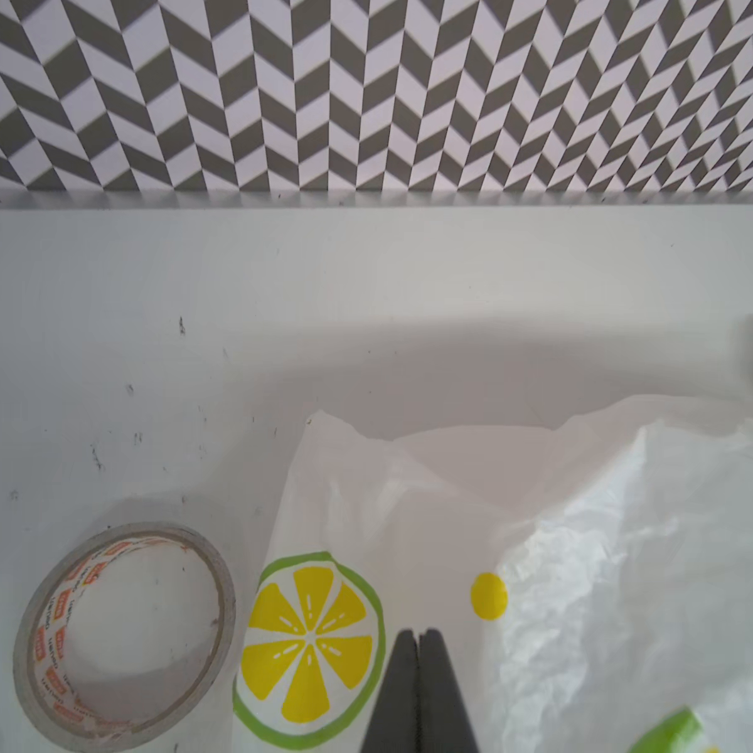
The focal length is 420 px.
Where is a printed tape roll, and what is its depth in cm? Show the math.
Pixel: (81, 728)
Endpoints: (58, 563), (189, 710)
Size in the image = sqrt((189 - 58)^2 + (710 - 563)^2) = 197 px
Physical size ≈ 9.0 cm
Depth = focal length * physical size / size in the image = 420 * 9.0 / 197 = 19.2 cm
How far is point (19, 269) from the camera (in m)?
0.28
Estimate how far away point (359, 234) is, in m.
0.36
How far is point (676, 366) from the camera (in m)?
0.37
